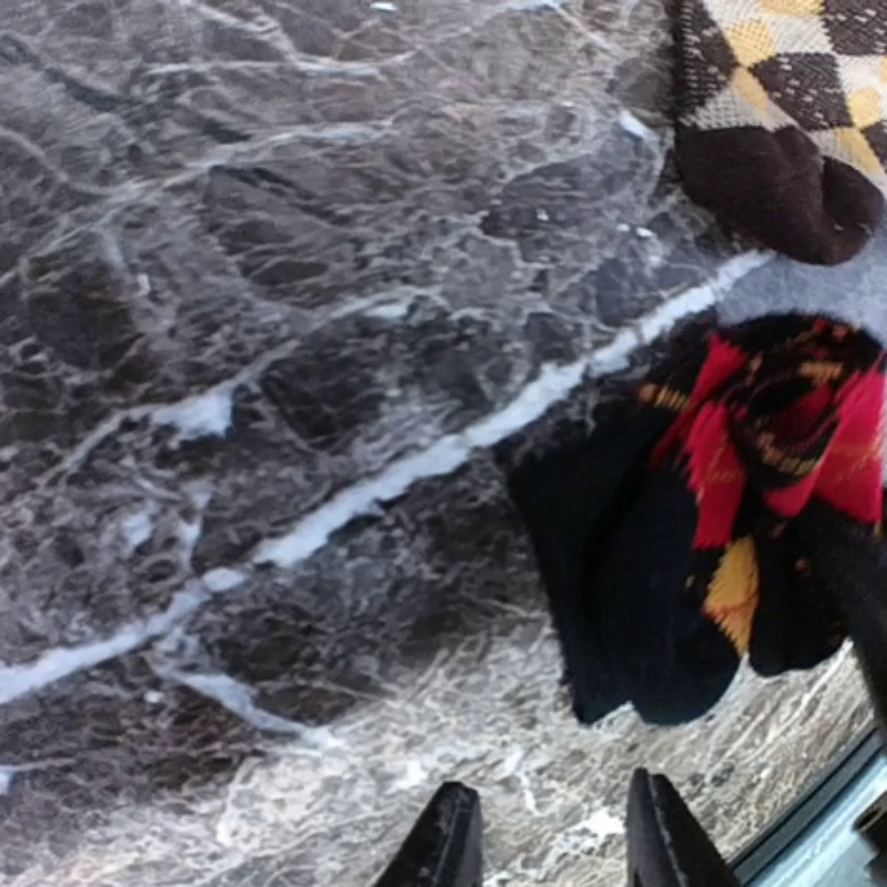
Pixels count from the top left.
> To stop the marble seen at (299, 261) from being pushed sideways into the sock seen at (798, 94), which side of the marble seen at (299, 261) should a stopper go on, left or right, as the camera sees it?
right
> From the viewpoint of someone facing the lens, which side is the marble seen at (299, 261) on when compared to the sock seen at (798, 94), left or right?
right
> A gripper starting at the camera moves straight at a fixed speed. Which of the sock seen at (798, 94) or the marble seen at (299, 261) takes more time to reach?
the sock
